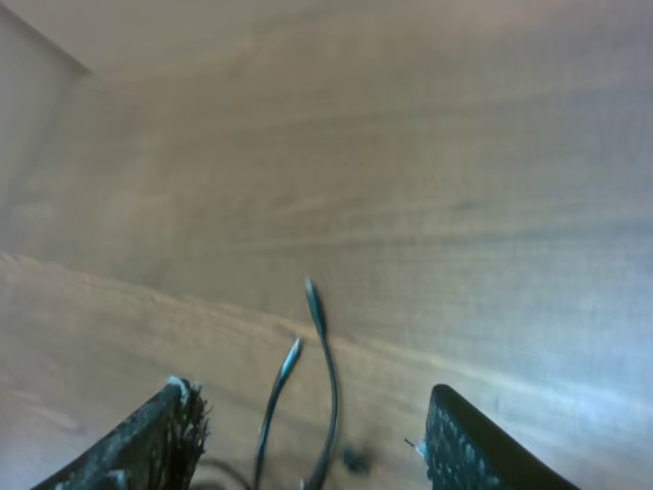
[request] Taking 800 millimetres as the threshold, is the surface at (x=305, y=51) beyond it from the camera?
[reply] no
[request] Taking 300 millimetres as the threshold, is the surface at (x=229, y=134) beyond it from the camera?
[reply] yes
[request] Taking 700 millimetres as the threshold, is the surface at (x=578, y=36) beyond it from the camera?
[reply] no
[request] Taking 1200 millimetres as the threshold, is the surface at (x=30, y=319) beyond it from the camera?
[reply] no
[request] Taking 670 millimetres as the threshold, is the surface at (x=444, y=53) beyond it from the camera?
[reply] no
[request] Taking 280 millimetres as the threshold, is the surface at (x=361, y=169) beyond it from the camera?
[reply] yes
